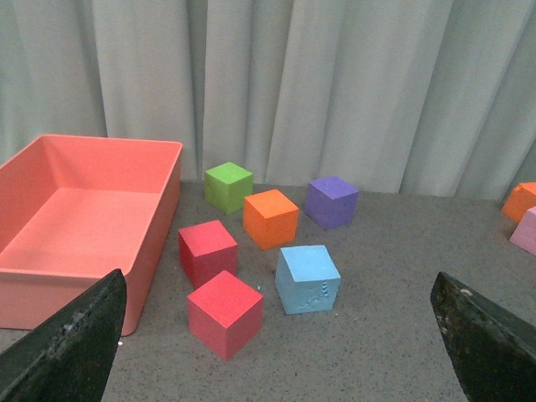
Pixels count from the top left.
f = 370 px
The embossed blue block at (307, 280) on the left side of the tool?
no
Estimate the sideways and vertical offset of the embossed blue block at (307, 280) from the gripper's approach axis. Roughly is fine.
right: 6 cm, then down: 21 cm
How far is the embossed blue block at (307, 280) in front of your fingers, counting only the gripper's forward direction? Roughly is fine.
approx. 25 cm
